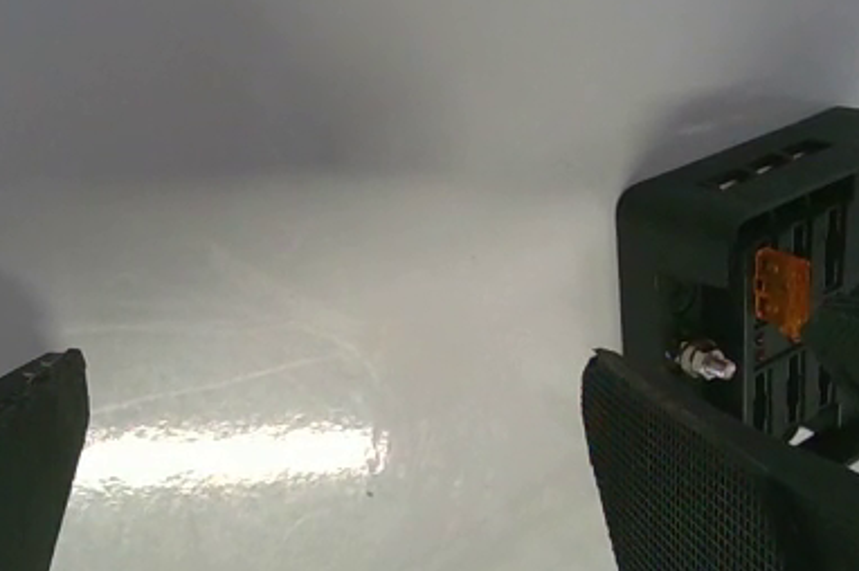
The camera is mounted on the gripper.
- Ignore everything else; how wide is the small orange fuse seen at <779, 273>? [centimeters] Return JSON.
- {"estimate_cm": 1.3}
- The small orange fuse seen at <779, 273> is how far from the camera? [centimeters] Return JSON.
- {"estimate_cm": 19.9}
